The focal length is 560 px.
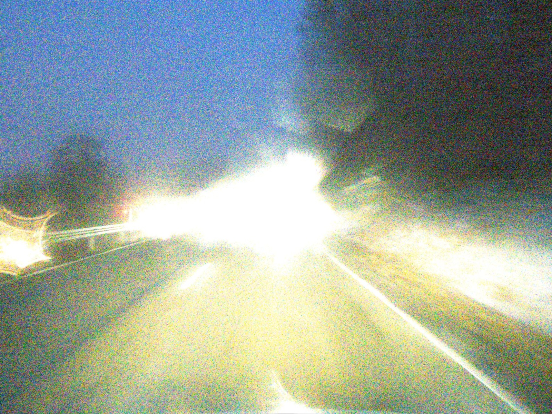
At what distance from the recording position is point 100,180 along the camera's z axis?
65807 millimetres

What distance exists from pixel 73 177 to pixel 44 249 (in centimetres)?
5157

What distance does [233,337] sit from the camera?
6630 mm

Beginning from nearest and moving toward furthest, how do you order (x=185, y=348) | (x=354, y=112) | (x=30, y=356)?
(x=30, y=356), (x=185, y=348), (x=354, y=112)

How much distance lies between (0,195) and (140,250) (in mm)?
24892

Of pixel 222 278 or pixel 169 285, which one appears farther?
pixel 222 278

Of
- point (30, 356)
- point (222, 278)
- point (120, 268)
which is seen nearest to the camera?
point (30, 356)

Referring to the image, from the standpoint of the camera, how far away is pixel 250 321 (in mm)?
7443

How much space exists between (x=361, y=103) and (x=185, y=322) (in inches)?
1073

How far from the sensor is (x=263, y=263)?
49.5 ft

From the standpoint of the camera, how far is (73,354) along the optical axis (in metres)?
5.86

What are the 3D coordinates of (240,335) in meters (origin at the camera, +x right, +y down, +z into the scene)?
(-0.43, 1.48, 6.74)

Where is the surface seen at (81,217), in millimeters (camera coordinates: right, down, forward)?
(-22876, 1161, 65801)

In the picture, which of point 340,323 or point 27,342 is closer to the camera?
point 27,342

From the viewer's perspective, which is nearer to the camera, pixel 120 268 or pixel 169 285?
pixel 169 285

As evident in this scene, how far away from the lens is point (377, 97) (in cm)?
3356

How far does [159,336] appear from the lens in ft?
21.6

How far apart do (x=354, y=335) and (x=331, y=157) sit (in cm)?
4581

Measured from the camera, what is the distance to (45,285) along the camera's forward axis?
10.8m

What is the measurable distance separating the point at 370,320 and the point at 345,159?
4463 centimetres

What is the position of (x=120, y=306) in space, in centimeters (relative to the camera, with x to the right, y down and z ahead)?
(-238, 145, 855)

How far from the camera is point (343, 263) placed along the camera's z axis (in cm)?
1485

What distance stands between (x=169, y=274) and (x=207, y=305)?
4.24 metres
